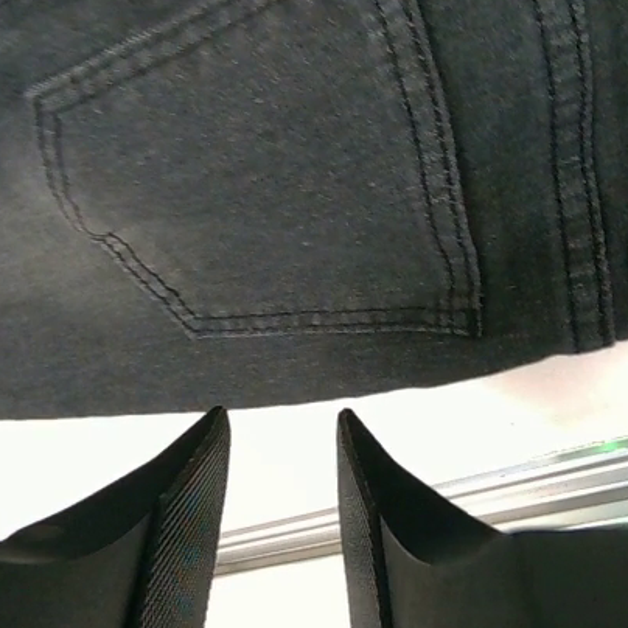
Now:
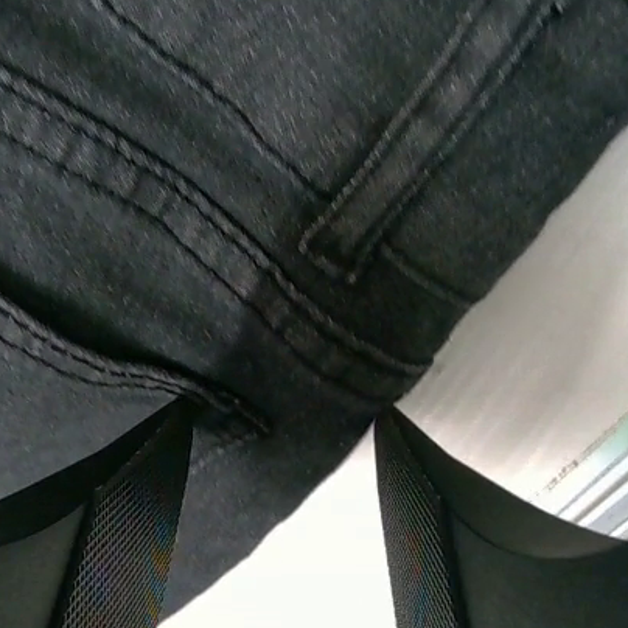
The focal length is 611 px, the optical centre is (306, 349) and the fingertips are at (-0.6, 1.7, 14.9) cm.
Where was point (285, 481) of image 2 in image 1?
[458, 370]
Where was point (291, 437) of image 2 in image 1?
[501, 347]
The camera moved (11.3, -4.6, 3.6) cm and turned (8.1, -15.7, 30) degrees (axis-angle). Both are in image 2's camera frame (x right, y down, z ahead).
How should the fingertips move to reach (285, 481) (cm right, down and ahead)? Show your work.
Same point in image 1: (458, 370)
Lens distortion: small
Corrected for the turn = (458, 370) rotated by (-8.1, 15.7, -30) degrees = (660, 325)
Disparity in x = 660 - 285 = 375 px
Pixels from centre = 660 - 306 = 354 px
Depth = (focal length · move right - pixels from centre · move ahead) / disparity = (611 · 11.3 - 354 · 3.6) / 375 = (6904.3 - 1274.4) / 375 = 5629.9 / 375 = 15.0 cm
Right of the camera = (x - centre x) · depth / focal length = (285 - 306) · 15.0 / 611 = -0.5 cm
Down from the camera = (y - centre y) · depth / focal length = (481 - 349) · 15.0 / 611 = 3.2 cm
From the fingertips = (right, down, depth) - fingertips = (-0.5, 3.2, 15.0) - (-0.6, 1.7, 14.9) = (0.1, 1.5, 0.1) cm
Between the fingers? maybe
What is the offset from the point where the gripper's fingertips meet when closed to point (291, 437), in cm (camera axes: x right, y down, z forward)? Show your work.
Same point in image 1: (501, 347)
Lens distortion: small
Corrected for the turn = (501, 347) rotated by (-8.1, 15.7, -30) degrees = (691, 278)
Disparity in x = 691 - 291 = 400 px
Pixels from centre = 691 - 306 = 385 px
Depth = (focal length · move right - pixels from centre · move ahead) / disparity = (611 · 11.3 - 385 · 3.6) / 400 = (6904.3 - 1386) / 400 = 5518.3 / 400 = 13.8 cm
Right of the camera = (x - centre x) · depth / focal length = (291 - 306) · 13.8 / 611 = -0.3 cm
Down from the camera = (y - centre y) · depth / focal length = (437 - 349) · 13.8 / 611 = 2.0 cm
From the fingertips = (right, down, depth) - fingertips = (-0.3, 2.0, 13.8) - (-0.6, 1.7, 14.9) = (0.3, 0.3, -1.1) cm
Between the fingers? yes
